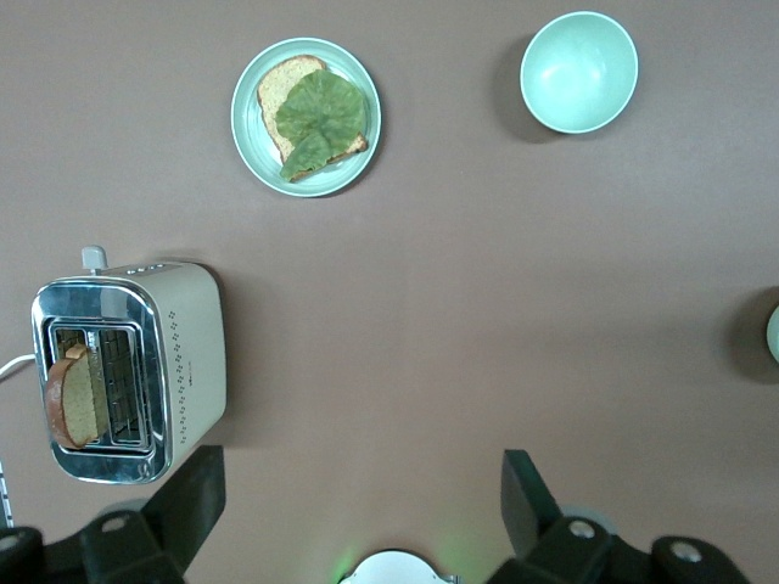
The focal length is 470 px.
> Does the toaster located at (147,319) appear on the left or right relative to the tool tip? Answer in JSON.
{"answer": "left"}
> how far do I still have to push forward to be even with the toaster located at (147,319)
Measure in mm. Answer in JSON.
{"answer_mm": 353}
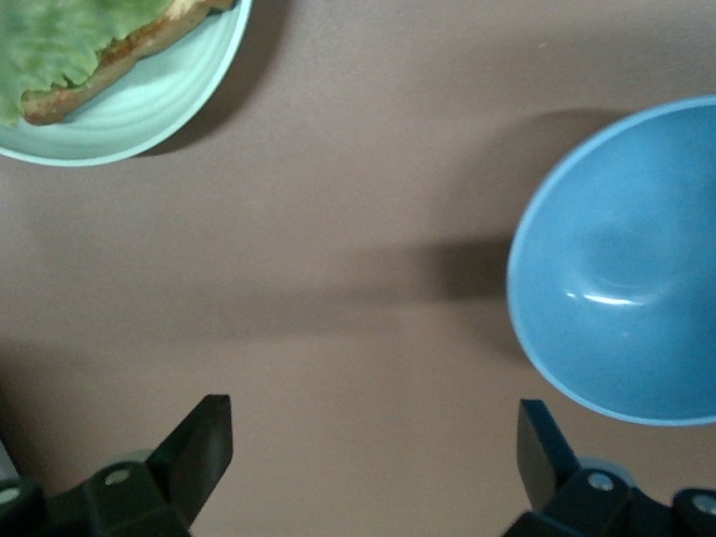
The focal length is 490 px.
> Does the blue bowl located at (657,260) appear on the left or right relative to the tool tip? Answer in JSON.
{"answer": "right"}
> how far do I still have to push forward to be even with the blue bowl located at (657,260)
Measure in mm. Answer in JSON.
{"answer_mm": 74}
